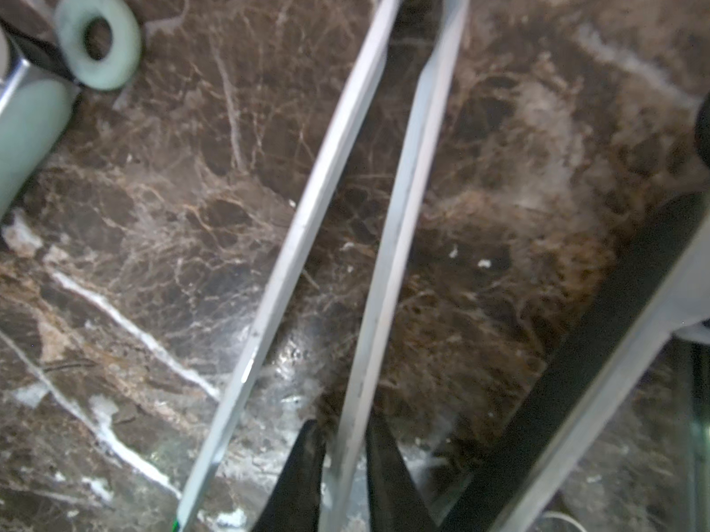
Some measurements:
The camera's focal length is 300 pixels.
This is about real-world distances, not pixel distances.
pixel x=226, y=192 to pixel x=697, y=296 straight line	12 cm
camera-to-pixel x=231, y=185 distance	9 cm
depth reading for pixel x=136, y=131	9 cm
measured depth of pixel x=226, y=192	9 cm
